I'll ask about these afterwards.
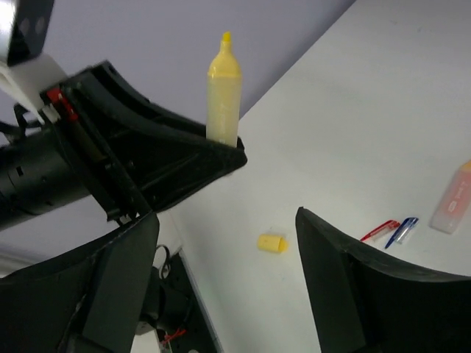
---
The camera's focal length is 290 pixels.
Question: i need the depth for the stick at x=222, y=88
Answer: 0.190 meters

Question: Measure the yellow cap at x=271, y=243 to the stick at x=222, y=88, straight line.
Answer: 0.290 meters

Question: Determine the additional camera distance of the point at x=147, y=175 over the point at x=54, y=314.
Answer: 0.137 meters

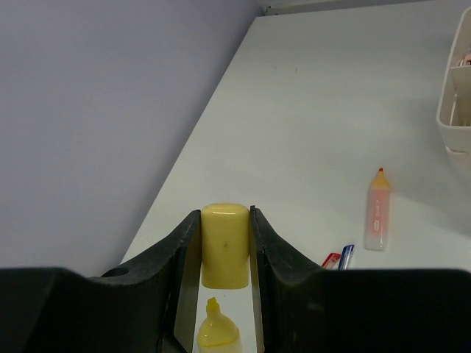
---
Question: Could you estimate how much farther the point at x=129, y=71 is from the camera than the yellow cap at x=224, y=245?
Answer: 0.395 meters

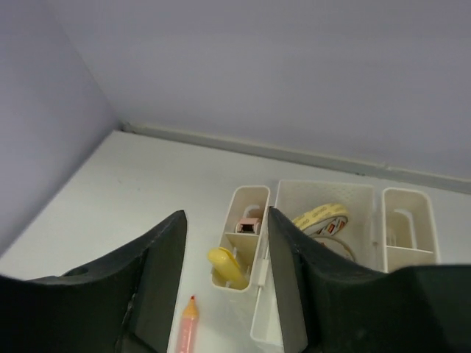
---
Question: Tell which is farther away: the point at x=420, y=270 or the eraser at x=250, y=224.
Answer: the eraser at x=250, y=224

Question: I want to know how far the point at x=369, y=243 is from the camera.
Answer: 0.323 meters

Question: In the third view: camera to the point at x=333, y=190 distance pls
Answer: 0.390 meters

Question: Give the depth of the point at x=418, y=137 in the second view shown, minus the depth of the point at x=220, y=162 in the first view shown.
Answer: 0.152 meters

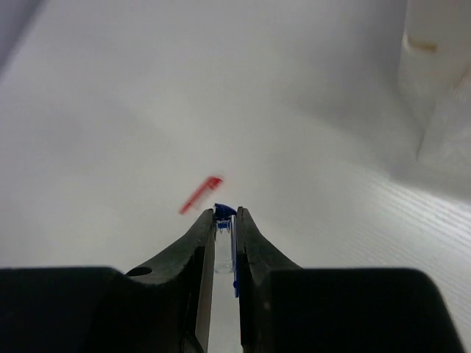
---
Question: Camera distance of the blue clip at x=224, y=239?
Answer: 0.149 meters

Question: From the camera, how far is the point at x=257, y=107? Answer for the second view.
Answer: 0.546 meters

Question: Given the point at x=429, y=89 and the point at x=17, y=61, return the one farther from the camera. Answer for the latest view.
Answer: the point at x=17, y=61

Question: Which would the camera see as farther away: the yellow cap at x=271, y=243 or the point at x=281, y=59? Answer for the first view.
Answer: the point at x=281, y=59

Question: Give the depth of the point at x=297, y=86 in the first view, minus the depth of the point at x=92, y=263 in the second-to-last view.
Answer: 0.494 meters

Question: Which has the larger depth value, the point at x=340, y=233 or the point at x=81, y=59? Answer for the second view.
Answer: the point at x=81, y=59

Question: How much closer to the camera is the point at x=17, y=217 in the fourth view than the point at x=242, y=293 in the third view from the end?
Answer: 0.075 meters

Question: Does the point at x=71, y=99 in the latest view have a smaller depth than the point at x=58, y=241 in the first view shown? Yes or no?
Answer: yes

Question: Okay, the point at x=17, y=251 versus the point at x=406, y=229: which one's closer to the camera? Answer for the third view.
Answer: the point at x=406, y=229

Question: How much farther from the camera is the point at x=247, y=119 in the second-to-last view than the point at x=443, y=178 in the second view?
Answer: 0.237 meters

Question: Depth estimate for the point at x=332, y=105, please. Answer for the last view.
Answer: 0.253 meters

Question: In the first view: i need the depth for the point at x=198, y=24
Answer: 0.518 meters

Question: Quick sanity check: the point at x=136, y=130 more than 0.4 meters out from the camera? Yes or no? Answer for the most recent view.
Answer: no

